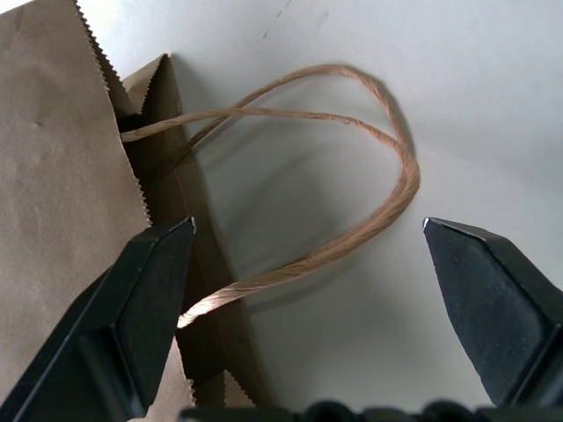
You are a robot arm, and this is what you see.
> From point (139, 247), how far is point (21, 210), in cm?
Around 7.7 centimetres
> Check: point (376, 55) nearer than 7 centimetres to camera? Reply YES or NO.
NO
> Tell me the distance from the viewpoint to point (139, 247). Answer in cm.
Around 7.5 centimetres
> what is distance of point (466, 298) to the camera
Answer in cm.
Around 8.2 centimetres
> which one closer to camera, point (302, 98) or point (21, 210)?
Point (21, 210)
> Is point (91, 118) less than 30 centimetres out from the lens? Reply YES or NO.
YES
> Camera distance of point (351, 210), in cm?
Around 13.1 centimetres
